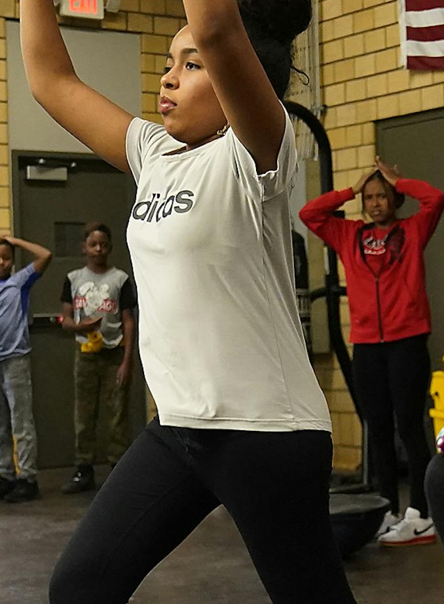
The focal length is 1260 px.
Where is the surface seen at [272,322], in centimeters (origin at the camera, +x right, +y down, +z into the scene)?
(9, 4, 220)

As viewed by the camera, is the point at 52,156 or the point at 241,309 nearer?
the point at 241,309

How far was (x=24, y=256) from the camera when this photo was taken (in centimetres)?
948

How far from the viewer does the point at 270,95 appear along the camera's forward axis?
2.05 m

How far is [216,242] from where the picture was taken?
7.10 feet

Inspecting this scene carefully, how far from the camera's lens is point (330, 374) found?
9131mm

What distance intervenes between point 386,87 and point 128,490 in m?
6.84

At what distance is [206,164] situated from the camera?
2.20 m

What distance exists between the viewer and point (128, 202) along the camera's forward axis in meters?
10.1

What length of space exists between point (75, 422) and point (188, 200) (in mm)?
6503

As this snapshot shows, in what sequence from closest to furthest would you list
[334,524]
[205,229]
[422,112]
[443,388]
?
[205,229], [334,524], [443,388], [422,112]

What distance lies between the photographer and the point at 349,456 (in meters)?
8.91

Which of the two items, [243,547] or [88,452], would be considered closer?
[243,547]

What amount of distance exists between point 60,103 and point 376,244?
3878 millimetres

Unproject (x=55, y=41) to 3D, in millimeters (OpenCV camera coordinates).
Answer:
(-330, -517, 2521)

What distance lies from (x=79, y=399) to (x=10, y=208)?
2.04 meters

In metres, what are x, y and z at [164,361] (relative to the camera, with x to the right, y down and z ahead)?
(-0.10, 0.10, 2.23)

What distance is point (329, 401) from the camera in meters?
9.20

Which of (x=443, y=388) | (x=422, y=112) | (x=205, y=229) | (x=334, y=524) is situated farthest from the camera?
(x=422, y=112)

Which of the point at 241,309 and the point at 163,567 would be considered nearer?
the point at 241,309

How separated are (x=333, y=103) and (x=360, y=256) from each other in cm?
323

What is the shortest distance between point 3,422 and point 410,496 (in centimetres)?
269

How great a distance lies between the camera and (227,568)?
549cm
